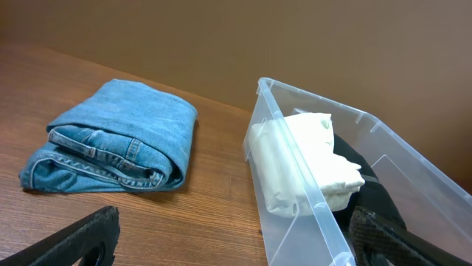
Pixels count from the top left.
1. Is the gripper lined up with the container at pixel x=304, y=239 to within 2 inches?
nope
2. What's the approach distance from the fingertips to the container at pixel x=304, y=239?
Estimated 8.2 centimetres.
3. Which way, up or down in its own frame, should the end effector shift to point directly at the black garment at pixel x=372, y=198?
Move the gripper down.
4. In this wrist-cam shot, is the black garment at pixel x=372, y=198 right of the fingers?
yep
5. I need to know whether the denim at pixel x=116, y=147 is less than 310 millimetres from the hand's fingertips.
yep
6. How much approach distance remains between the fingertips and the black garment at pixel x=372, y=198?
18.7 centimetres from the fingertips.
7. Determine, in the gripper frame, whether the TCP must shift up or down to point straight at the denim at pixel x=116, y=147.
It's down.
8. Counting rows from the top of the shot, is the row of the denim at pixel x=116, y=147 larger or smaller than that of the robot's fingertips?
The row number is smaller for the denim at pixel x=116, y=147.
